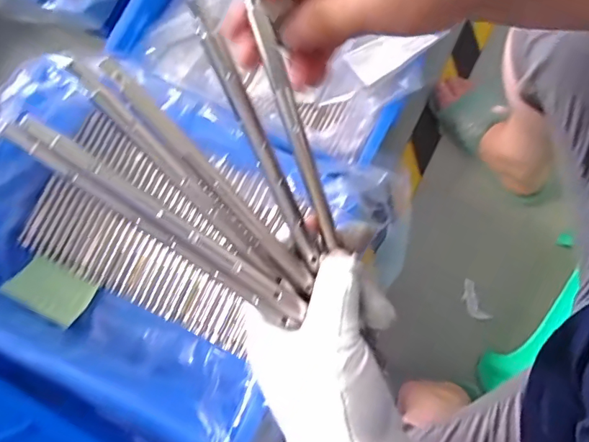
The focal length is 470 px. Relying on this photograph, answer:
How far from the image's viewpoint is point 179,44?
2.282 ft

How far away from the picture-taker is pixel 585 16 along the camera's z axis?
25.3 centimetres

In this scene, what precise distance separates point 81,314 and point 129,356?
82mm

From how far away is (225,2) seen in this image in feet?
2.217

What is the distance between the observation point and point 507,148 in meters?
0.604

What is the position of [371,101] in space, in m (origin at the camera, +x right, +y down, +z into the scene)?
(0.104, -0.161, 0.614)

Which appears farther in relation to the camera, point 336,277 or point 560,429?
point 560,429

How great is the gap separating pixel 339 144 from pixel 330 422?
0.451 meters

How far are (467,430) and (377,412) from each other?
16.8 cm

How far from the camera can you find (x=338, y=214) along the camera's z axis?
49.6 centimetres

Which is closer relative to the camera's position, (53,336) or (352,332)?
(352,332)

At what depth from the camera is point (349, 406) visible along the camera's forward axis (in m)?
0.206

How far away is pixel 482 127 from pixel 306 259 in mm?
522

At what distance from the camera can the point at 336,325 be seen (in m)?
0.214

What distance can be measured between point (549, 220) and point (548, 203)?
0.088ft

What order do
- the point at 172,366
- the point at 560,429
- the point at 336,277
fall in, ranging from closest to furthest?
the point at 336,277, the point at 560,429, the point at 172,366

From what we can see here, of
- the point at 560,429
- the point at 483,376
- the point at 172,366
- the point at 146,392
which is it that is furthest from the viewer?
the point at 483,376

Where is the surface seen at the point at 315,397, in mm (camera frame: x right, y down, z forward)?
(10, 80, 217)

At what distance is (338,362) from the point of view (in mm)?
208

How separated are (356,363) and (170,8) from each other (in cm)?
64.9

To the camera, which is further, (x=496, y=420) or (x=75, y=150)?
(x=496, y=420)

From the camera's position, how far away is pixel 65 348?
53.7 centimetres

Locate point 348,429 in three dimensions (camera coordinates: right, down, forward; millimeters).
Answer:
(24, 90, 206)
